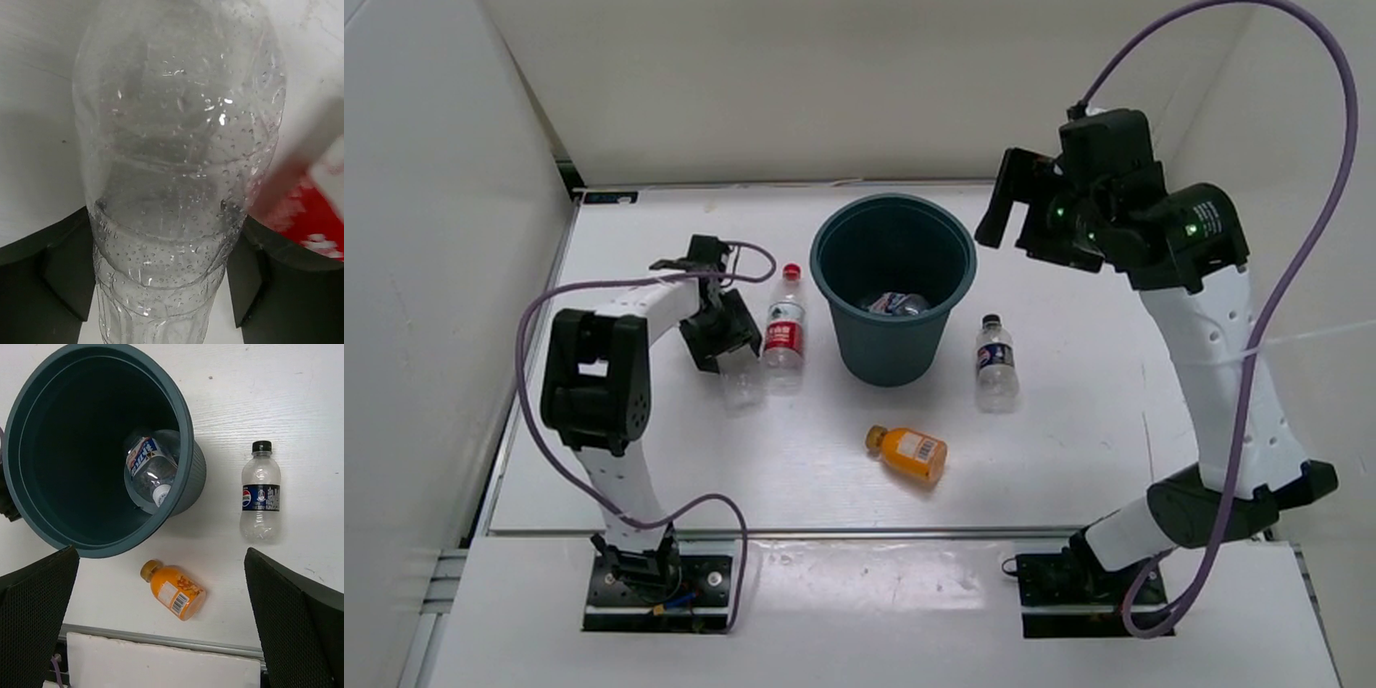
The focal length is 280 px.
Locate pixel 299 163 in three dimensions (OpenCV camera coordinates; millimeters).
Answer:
(69, -4, 151)

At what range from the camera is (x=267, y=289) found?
0.241 feet

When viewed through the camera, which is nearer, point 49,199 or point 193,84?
point 193,84

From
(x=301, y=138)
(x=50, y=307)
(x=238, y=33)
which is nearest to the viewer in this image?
(x=50, y=307)

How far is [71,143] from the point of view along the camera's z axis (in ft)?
0.412

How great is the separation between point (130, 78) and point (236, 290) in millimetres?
94

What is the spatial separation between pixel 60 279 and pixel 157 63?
0.083m

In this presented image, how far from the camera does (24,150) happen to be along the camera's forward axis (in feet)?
0.408

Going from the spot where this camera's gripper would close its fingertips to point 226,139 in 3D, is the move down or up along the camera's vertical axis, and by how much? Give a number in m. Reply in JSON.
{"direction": "up", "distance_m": 0.033}

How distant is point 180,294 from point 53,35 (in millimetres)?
113

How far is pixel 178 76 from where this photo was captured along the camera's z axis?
10.9 cm

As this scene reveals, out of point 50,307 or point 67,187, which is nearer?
point 50,307

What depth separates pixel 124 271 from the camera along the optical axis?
116mm

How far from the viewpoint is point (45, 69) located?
0.342ft

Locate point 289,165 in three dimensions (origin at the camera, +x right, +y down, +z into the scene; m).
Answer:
(0.063, -0.004, 0.151)

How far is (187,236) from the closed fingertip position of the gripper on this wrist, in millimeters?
38

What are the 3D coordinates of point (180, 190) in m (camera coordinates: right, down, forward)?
(0.003, 0.008, 0.117)

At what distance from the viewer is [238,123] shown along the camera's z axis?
4.92 inches

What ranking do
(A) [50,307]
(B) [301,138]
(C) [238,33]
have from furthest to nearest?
(B) [301,138] > (C) [238,33] > (A) [50,307]

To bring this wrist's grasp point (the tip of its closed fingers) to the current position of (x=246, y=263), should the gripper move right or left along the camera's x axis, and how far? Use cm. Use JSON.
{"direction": "right", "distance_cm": 3.0}

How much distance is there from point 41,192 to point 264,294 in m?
0.113

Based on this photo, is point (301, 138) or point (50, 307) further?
point (301, 138)

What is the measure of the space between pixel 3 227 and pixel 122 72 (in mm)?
110

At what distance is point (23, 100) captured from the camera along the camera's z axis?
0.110m

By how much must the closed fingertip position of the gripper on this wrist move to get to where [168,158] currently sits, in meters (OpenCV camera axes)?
(0.003, -0.024, -0.032)

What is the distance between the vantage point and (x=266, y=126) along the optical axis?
132 mm
